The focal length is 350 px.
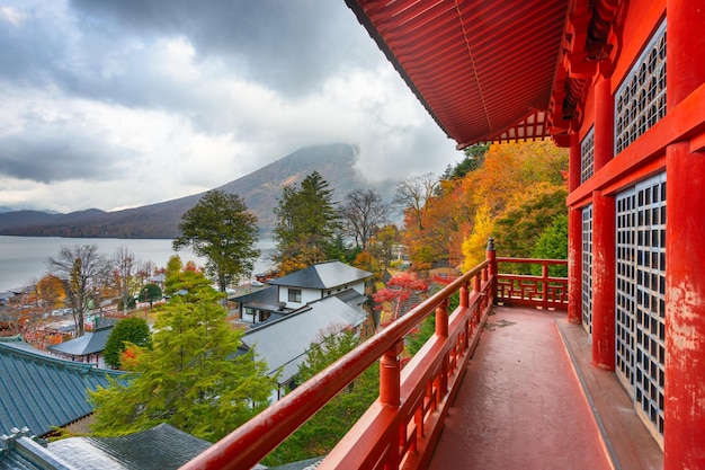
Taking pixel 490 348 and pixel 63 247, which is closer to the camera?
pixel 490 348

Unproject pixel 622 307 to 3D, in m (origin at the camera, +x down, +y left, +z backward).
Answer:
(0.65, -2.45, -3.20)

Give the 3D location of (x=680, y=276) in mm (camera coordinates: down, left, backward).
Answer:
(198, -1556, -1673)

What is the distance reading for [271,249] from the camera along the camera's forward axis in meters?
36.3

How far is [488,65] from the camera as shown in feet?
11.3

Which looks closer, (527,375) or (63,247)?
(527,375)

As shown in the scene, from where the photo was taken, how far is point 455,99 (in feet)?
13.1

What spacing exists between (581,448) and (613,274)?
5.48 ft

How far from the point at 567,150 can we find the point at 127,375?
16.8 meters

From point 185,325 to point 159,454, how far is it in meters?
3.24

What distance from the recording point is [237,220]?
32000 millimetres

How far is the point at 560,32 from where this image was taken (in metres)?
3.34

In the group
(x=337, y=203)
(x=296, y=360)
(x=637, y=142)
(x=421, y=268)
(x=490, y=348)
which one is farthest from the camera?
(x=337, y=203)

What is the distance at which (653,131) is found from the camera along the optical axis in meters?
1.98

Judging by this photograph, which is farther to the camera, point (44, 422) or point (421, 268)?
point (421, 268)

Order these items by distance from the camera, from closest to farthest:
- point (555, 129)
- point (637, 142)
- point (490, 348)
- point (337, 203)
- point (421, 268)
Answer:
1. point (637, 142)
2. point (490, 348)
3. point (555, 129)
4. point (421, 268)
5. point (337, 203)

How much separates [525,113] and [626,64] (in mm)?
2550

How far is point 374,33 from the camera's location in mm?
2469

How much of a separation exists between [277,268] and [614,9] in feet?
104

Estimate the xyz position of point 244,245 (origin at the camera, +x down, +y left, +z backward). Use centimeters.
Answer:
(91, 970, -3181)

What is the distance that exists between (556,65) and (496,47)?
1.19m

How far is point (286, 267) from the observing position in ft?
102

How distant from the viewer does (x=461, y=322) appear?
3607 millimetres
